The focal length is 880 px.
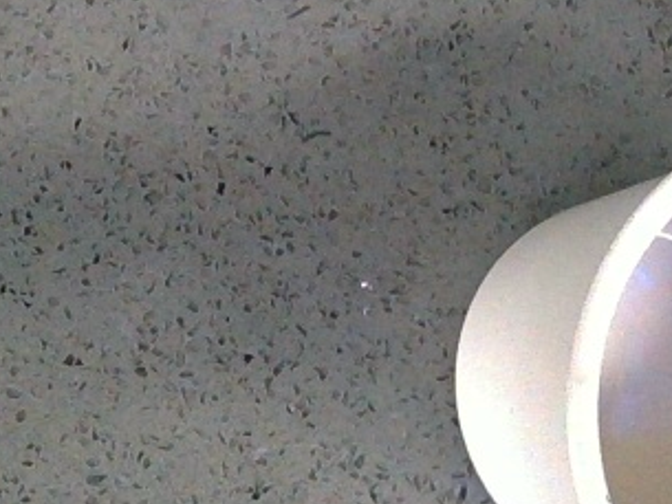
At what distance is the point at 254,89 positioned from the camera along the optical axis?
0.208 meters

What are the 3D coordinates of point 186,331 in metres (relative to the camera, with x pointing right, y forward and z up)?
(-0.035, 0.201, -0.018)

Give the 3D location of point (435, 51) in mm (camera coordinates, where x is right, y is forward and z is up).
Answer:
(24, 214, 49)

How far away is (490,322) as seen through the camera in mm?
180

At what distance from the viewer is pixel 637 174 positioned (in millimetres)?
219

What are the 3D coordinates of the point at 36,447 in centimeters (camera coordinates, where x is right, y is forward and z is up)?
(-6.8, 19.5, -4.4)

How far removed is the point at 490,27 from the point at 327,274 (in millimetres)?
73

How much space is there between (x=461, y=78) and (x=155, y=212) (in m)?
0.080

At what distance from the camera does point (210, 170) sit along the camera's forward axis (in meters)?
0.205

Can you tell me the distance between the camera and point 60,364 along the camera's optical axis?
197mm

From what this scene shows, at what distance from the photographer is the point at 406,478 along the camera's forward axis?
0.206m

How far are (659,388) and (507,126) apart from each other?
0.070 meters

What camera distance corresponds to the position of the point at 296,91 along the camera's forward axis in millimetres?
209

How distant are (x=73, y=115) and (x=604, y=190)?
0.420 feet

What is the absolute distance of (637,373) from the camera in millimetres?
212

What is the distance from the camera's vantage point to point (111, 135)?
20.2 cm

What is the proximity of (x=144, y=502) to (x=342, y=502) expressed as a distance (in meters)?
0.045
